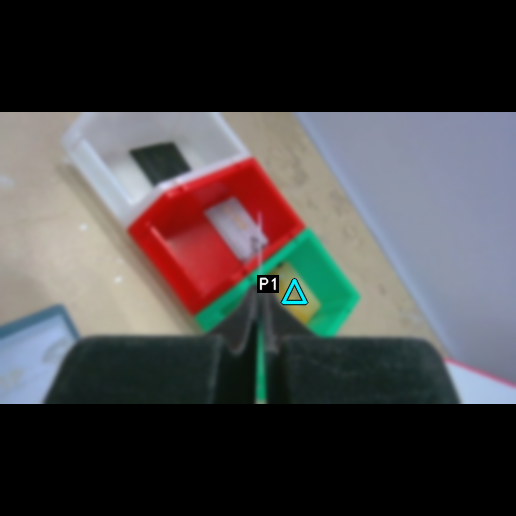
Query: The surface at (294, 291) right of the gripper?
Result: yes
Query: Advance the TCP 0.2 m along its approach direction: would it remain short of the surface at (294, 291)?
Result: no
